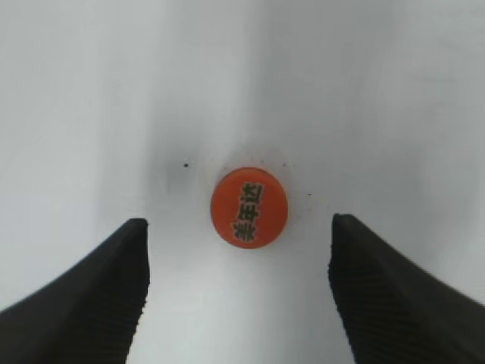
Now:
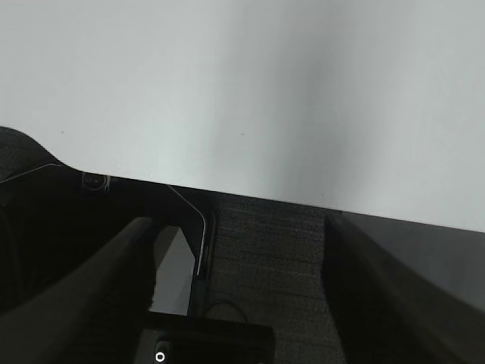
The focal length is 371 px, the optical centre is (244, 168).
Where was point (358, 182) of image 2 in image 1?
out of view
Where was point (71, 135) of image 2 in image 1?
out of view
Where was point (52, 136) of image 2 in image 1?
out of view
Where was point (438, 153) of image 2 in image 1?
out of view
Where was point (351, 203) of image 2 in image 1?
out of view
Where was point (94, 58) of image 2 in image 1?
out of view
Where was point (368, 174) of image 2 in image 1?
out of view
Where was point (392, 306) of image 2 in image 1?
on the gripper
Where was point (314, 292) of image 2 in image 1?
out of view
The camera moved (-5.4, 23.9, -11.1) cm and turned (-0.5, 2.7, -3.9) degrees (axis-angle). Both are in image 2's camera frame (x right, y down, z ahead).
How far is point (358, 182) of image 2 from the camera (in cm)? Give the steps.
In image 1: out of view, so can't triangulate
Depth by eye ~ 28.6 cm
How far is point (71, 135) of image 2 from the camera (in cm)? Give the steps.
In image 1: out of view, so can't triangulate
Depth by eye ~ 28.0 cm
